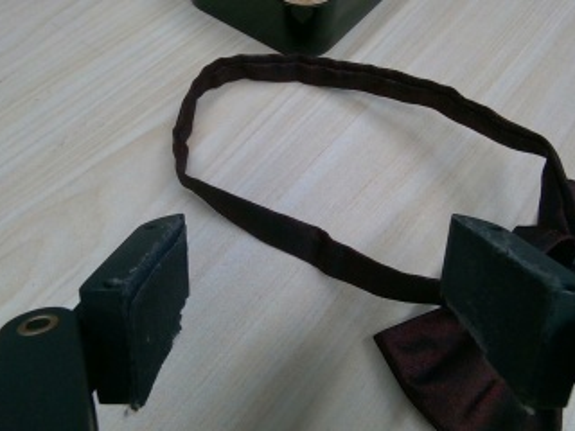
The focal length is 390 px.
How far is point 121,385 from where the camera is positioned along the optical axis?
69 millimetres

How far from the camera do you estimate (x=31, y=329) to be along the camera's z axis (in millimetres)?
65

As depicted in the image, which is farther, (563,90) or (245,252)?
(563,90)

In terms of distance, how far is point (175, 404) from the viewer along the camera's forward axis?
12.9 cm

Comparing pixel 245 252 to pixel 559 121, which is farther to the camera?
pixel 559 121

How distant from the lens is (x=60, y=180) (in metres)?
0.17

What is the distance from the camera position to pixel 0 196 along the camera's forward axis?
0.540ft

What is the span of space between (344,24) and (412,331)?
158 mm

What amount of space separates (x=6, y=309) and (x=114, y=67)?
128 millimetres

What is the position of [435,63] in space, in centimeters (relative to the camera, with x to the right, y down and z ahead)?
(7.7, -7.9, 20.3)

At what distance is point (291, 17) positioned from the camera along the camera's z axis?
0.18 metres

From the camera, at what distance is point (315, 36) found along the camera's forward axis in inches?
7.63

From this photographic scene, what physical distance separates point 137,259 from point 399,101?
0.16m

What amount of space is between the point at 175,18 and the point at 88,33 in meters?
0.05

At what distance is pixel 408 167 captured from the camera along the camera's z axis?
17.3 cm

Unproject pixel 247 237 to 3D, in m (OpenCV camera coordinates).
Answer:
(-0.016, 0.009, 0.157)

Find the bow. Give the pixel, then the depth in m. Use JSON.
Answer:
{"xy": [442, 378], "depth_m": 0.127}

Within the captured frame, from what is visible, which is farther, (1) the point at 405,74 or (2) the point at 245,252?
(1) the point at 405,74
